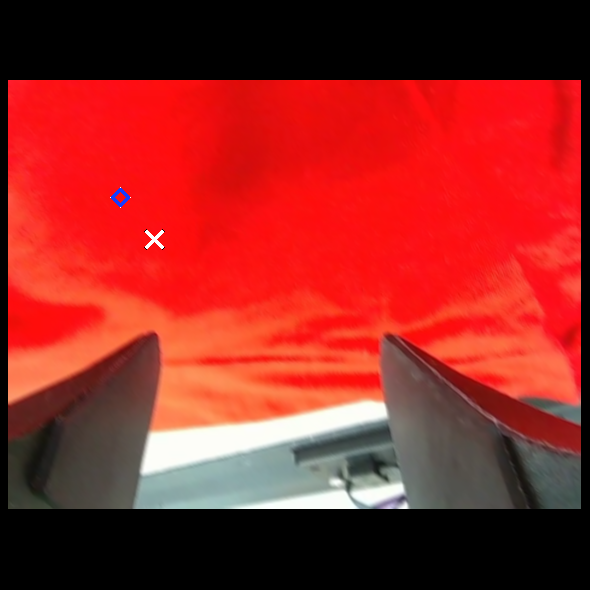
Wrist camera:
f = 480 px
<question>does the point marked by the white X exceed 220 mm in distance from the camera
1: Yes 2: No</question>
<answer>2: No</answer>
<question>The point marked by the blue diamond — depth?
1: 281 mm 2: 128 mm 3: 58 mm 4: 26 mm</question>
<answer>2: 128 mm</answer>
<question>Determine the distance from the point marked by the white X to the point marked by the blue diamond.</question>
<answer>18 mm</answer>
